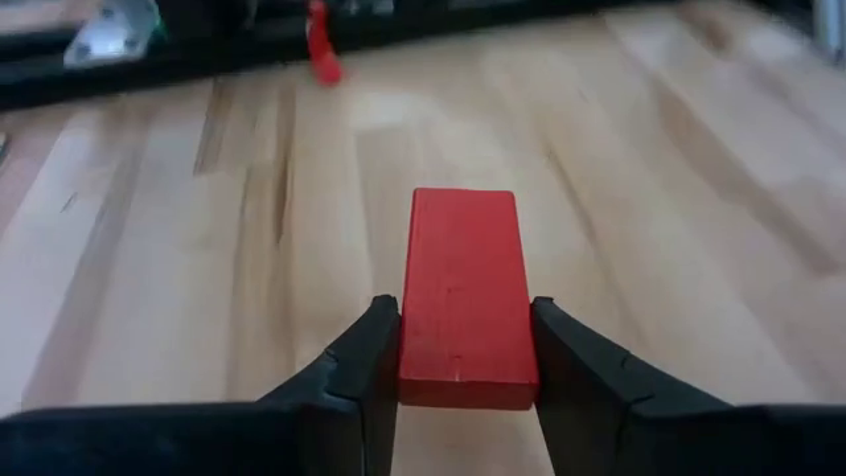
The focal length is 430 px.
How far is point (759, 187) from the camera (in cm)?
19.1
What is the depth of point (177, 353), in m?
0.163
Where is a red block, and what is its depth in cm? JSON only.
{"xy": [468, 365], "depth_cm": 8.8}
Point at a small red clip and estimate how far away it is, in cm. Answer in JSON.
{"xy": [324, 60], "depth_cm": 26.5}
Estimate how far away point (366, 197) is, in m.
0.206
